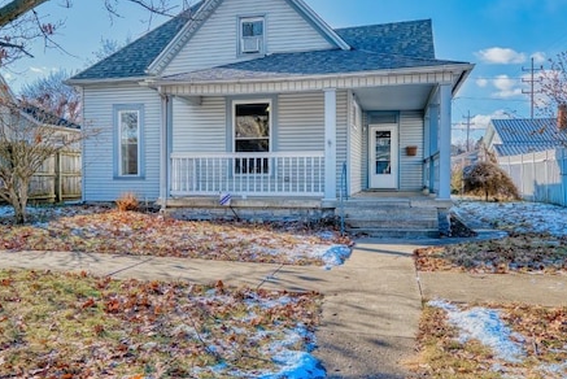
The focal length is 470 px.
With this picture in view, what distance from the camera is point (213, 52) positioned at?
13.9 m

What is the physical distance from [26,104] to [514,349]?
392 inches

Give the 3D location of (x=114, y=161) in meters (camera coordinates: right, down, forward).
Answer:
(-5.41, -0.89, 14.70)

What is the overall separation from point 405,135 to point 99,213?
32.5 feet

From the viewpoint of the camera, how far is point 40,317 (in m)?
4.30

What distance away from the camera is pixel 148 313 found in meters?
4.47

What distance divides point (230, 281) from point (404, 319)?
2.24 meters

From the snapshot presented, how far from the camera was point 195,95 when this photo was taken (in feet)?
38.9

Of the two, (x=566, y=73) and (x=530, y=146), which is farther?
(x=530, y=146)

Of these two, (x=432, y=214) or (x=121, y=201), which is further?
(x=121, y=201)

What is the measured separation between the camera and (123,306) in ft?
15.1

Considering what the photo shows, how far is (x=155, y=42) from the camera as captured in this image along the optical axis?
641 inches

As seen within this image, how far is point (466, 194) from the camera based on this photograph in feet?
77.0

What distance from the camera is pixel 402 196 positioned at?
1213 centimetres

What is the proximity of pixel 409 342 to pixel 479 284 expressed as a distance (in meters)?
2.31

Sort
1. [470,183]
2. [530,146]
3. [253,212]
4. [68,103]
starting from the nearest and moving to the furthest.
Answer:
[253,212], [470,183], [68,103], [530,146]

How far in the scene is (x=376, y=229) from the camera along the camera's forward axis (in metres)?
10.4

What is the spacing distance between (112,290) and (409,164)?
40.4 feet

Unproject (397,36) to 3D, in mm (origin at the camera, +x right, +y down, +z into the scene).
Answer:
(3553, -4783, 14927)

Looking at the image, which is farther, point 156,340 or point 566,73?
point 566,73

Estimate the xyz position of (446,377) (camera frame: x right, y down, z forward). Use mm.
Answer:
(1105, 1274, 3292)

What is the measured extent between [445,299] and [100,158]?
40.9 feet

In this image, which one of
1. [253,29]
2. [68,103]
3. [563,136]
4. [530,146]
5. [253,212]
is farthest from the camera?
[530,146]
